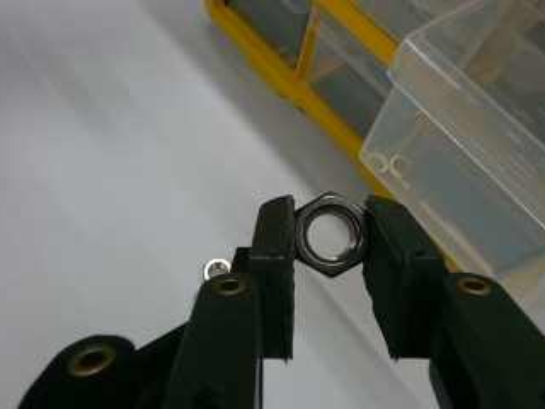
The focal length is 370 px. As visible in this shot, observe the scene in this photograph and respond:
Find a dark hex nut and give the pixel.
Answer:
(329,234)

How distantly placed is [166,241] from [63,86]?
0.178 m

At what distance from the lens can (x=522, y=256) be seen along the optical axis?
0.234 metres

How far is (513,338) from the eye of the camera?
0.178ft

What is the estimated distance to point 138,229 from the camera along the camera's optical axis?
28.7 cm

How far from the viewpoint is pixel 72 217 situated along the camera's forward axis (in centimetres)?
28.5

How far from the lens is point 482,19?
158 millimetres

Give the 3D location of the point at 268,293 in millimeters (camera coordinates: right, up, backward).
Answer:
(-1, -18, -76)

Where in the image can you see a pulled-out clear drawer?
(527, 161)

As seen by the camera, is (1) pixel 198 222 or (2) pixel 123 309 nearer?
(2) pixel 123 309

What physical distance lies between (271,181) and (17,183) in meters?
0.194

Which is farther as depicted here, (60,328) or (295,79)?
(295,79)

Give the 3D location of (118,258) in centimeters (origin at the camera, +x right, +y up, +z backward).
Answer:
(-11.1, -3.9, -27.6)

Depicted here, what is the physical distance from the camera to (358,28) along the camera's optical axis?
252 millimetres

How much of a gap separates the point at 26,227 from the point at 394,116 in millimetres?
263

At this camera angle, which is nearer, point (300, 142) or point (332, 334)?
point (332, 334)

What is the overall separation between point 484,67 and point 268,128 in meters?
0.191

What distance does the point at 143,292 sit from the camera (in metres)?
0.266

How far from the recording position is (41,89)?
1.099 feet
